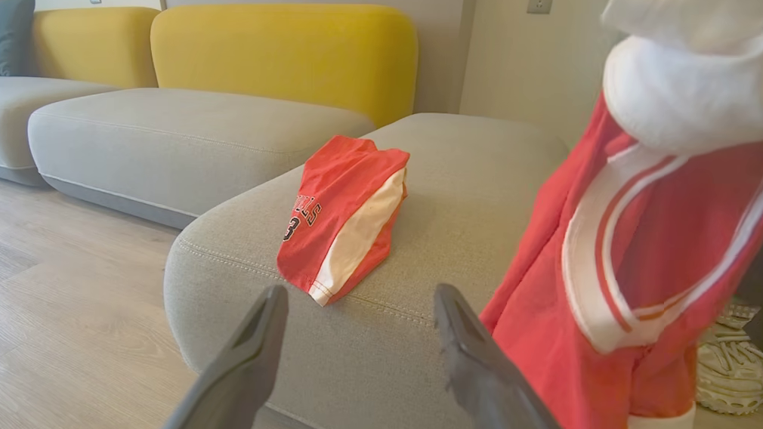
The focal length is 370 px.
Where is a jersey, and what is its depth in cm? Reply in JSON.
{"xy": [344, 217], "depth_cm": 41.7}
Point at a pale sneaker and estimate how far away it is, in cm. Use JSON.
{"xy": [745, 359], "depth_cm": 67.5}
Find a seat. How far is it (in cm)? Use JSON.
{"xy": [471, 178], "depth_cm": 63.3}
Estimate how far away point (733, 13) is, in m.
0.114
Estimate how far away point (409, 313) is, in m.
0.390
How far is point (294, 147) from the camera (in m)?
0.910
